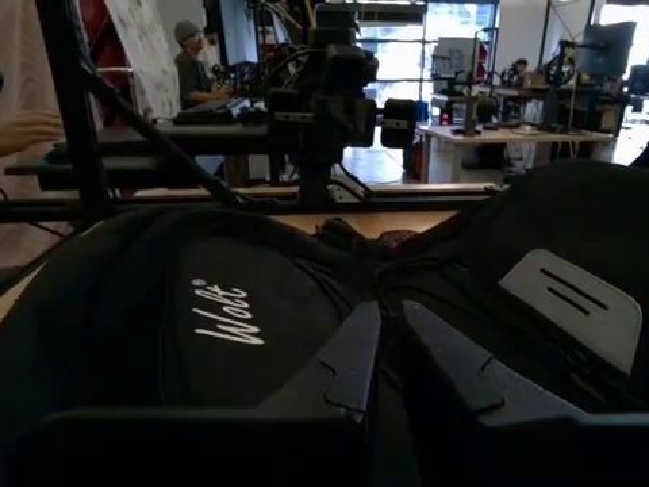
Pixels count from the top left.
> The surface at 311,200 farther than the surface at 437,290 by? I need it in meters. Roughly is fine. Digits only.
0.41
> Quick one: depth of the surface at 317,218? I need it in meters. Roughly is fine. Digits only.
0.76
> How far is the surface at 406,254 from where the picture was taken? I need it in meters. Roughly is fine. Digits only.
0.41
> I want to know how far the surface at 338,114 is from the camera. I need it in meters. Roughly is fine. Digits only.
0.54
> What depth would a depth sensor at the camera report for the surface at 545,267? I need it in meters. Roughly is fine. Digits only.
0.31
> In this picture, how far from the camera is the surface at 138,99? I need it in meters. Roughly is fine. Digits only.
2.49
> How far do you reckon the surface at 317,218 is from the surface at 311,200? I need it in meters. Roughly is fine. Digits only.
0.03
